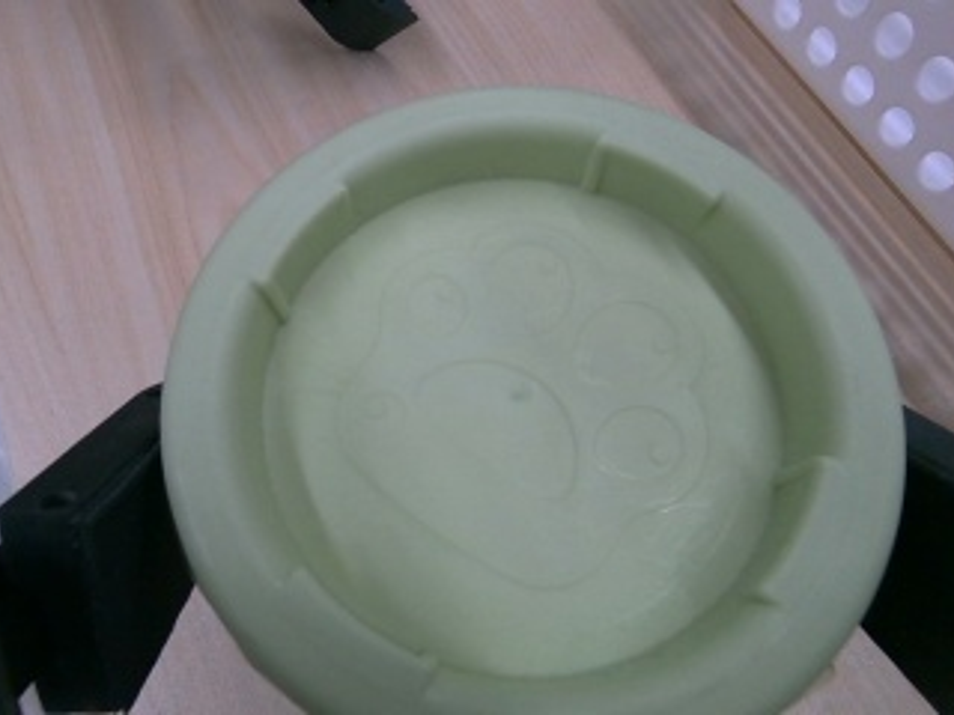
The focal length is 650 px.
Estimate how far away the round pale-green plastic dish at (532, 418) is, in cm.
6.5
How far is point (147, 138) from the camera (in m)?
0.172
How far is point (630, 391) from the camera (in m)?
0.071
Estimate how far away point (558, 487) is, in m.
0.068
